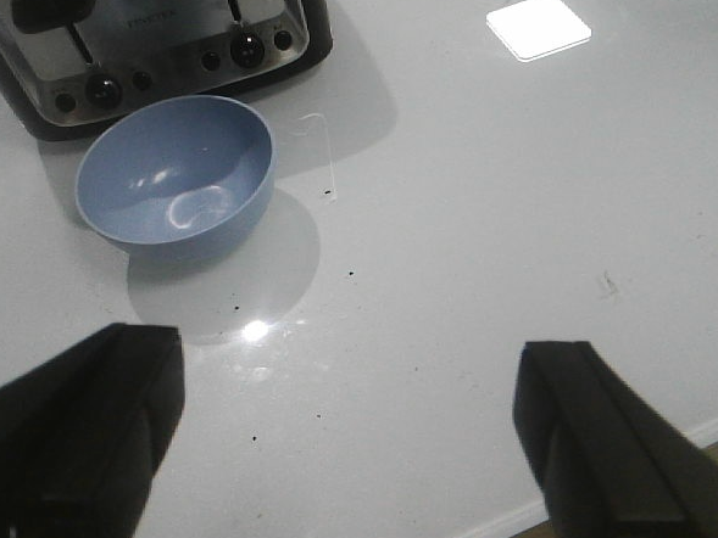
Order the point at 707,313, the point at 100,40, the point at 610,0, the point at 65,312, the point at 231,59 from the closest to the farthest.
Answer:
the point at 707,313, the point at 65,312, the point at 100,40, the point at 231,59, the point at 610,0

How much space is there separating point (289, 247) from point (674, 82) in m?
0.327

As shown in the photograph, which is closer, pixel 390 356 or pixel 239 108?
pixel 390 356

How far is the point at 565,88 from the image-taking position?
1.565 ft

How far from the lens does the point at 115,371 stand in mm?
95

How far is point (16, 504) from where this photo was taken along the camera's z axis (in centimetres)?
7.2

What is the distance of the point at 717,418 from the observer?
326mm

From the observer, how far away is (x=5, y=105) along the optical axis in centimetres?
55.0

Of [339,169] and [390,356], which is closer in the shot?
[390,356]

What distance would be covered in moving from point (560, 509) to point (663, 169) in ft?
1.280

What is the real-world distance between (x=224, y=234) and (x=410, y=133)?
0.178 metres

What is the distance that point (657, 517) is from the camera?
0.233ft

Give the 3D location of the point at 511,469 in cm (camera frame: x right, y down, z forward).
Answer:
(8.0, 10.5, 32.2)

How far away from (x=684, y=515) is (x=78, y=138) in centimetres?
51.6

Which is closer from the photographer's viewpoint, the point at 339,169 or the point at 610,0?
the point at 339,169

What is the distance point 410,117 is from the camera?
18.88 inches

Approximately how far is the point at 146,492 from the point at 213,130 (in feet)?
1.266

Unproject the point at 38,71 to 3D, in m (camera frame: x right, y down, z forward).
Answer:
(-0.237, -0.147, 0.439)

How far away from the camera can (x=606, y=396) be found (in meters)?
0.091

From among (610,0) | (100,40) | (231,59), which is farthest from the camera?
(610,0)

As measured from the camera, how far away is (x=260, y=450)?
1.122 ft

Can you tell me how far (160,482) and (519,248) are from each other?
0.259m

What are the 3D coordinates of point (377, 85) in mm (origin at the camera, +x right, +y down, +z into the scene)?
(16, -158, 506)
